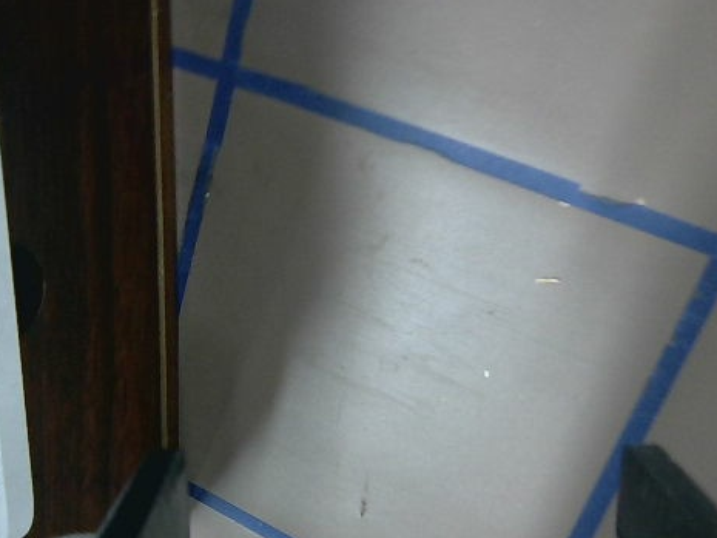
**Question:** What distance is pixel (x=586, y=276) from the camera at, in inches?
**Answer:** Estimated at 12.3 inches.

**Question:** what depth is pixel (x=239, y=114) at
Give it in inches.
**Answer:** That's 13.9 inches.

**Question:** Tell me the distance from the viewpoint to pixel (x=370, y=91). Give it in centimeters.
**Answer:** 32.9 centimeters.

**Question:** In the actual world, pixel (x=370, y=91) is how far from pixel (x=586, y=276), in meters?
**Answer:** About 0.126 meters, straight-line.

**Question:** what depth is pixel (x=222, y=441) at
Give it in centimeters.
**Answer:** Depth: 40.1 centimeters.

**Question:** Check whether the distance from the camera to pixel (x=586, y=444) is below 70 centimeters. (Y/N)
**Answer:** Y.

